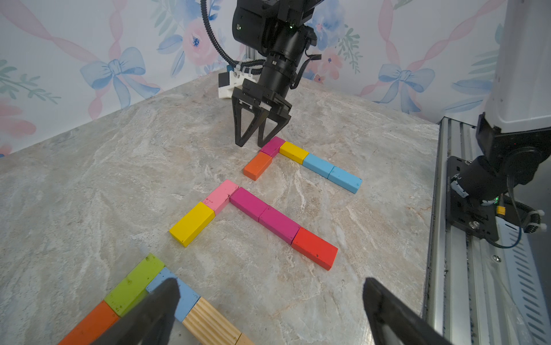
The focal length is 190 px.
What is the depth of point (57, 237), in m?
0.275
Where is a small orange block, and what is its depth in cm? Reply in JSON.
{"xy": [261, 162], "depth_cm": 38.0}
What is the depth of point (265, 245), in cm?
28.7
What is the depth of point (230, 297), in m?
0.242
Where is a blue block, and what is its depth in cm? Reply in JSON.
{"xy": [351, 182], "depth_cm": 36.3}
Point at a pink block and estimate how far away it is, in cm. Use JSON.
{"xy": [217, 200], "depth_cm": 31.4}
